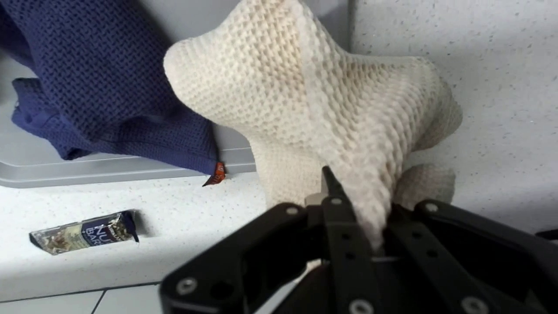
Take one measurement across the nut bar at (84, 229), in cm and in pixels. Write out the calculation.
Real size ≈ 3.5 cm
Opposite edges: (83, 220), (88, 247)
Size in pixels = √((88 - 83)² + (247 - 220)²) = 27 px
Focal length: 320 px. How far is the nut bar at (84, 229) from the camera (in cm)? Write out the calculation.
Distance = focal length · real size / size in pixels = 320 · 3.5 / 27 = 41.5 cm
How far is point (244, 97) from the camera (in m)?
0.150
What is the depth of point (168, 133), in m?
0.319
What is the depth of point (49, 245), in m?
0.409
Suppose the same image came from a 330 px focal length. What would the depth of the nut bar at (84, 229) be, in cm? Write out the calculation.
Distance = focal length · real size / size in pixels = 330 · 3.5 / 27 = 42.8 cm
